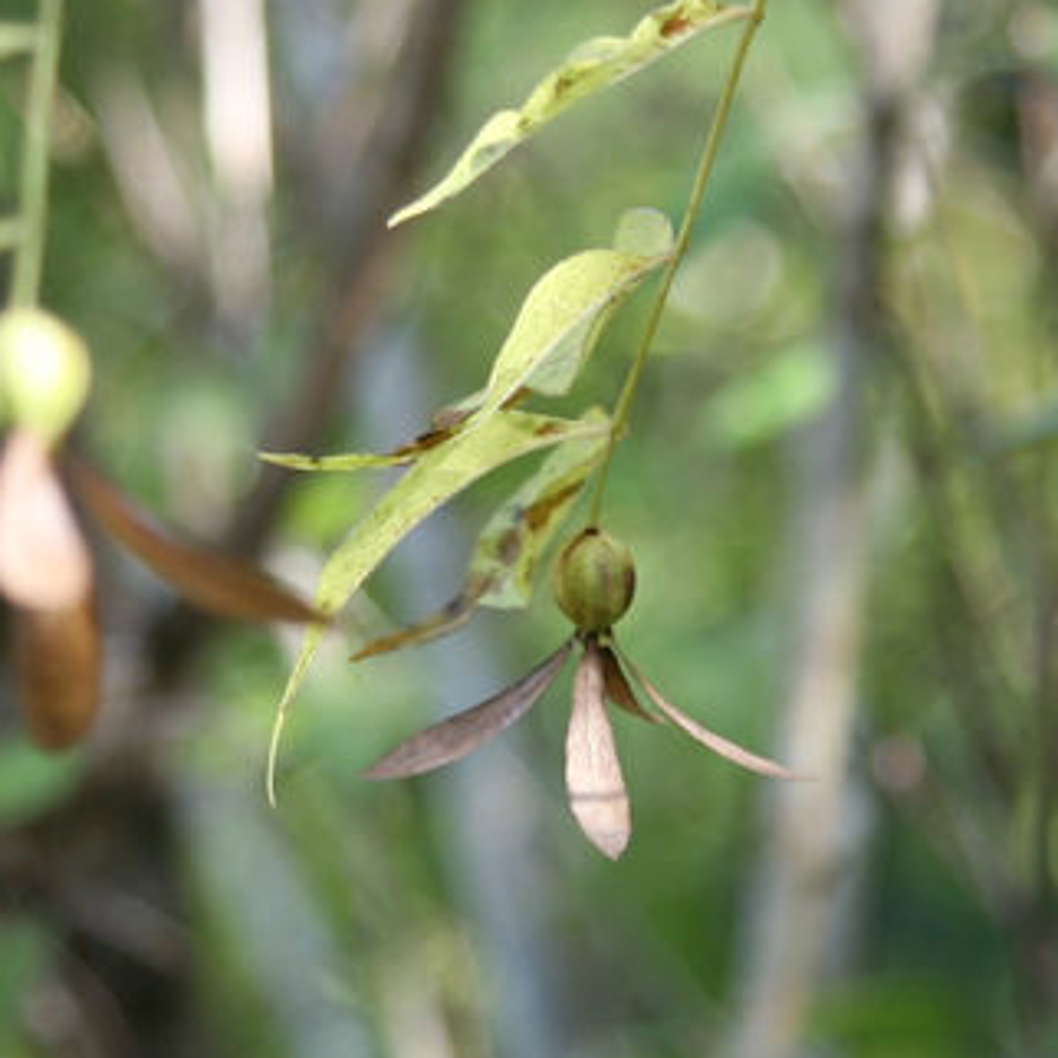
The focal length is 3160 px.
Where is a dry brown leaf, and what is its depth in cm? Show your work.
Location: (185, 556)
Edges: (67, 478), (317, 619)
Apparent size = sqrt((317 - 67)^2 + (619 - 478)^2) = 287 px
True size ≈ 2.0 cm
Distance = focal length * true size / apparent size = 3160 * 2.0 / 287 = 22.0 cm
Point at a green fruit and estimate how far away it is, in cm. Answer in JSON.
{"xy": [27, 372], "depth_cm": 22.4}
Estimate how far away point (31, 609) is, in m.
0.219
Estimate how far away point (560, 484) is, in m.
0.195
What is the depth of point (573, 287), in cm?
18.5
